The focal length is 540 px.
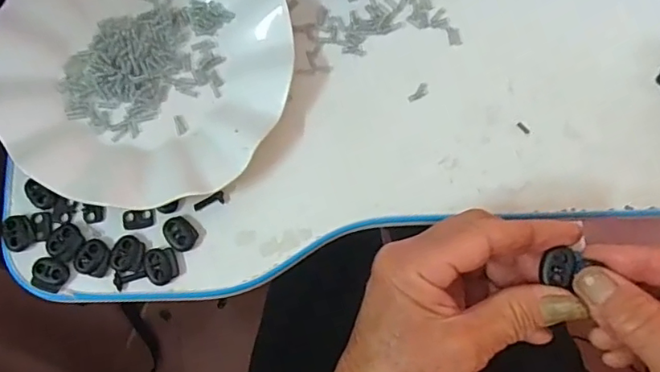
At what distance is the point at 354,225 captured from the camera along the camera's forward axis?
323 millimetres

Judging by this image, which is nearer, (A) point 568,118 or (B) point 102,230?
(B) point 102,230

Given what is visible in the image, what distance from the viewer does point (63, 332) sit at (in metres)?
1.015

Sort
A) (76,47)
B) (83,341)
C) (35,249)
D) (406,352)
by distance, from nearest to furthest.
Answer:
(406,352)
(35,249)
(76,47)
(83,341)

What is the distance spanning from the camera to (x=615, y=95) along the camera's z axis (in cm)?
35.4

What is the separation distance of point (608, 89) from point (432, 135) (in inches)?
4.46

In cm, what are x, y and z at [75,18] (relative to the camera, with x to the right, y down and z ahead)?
(-16.4, -10.6, 33.9)

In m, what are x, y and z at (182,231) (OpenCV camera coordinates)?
(-0.087, 0.027, 0.309)

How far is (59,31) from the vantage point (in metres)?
0.335

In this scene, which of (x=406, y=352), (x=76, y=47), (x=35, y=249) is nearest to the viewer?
(x=406, y=352)

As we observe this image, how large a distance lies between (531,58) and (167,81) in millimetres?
227

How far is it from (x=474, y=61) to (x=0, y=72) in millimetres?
292

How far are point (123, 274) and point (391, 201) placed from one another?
0.530ft

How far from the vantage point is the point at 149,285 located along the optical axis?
0.303 meters

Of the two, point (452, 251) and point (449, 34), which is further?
point (449, 34)

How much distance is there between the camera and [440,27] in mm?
358

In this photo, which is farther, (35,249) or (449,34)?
(449,34)

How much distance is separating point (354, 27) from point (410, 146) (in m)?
0.086

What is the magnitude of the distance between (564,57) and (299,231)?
0.649 ft

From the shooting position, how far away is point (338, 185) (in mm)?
325

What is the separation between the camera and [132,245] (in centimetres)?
30.6

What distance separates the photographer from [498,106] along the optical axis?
0.346 meters

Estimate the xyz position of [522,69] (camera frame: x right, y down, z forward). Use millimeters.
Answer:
(117, -71, 353)
